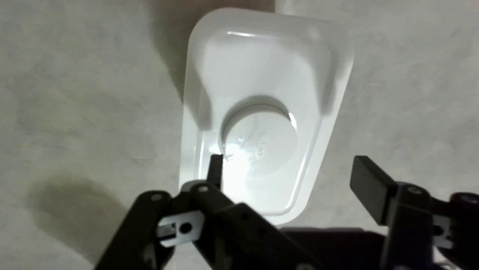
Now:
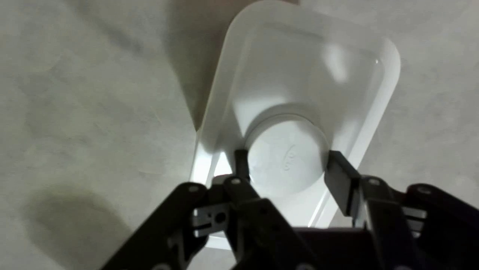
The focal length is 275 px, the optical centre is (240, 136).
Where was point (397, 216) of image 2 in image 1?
on the gripper
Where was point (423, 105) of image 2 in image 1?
[400, 77]
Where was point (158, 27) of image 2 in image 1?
[134, 18]
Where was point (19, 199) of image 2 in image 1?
[21, 191]
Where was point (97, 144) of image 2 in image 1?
[88, 135]
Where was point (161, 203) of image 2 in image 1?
on the gripper
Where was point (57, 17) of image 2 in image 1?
[32, 14]
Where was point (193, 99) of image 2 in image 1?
[177, 87]
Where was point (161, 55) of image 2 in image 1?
[141, 45]
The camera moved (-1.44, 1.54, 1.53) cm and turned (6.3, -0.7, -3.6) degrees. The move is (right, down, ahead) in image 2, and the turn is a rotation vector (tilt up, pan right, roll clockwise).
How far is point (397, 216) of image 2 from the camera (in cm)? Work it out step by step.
Match in image 1: it moves with the camera, so can't triangulate
Estimated depth ≈ 9.3 cm
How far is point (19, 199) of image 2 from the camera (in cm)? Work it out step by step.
Match in image 1: (21, 191)
Lens distortion: small
Without the rotation = (21, 191) rotated by (-6.3, 0.7, 3.6) degrees = (17, 208)
Parallax in y = 208 − 199 = 9 px, too small to triangulate
Estimated depth ≈ 34.6 cm
